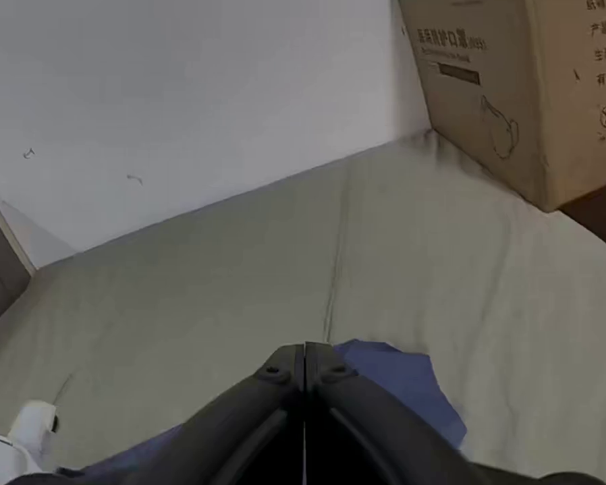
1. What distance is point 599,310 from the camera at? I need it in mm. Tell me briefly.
Roughly 384 mm.
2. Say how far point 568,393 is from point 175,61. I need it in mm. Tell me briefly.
roughly 1123 mm
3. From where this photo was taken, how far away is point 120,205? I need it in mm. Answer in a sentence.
Its depth is about 1163 mm.
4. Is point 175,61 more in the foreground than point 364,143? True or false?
true
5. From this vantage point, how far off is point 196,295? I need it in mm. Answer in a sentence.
That's 743 mm.
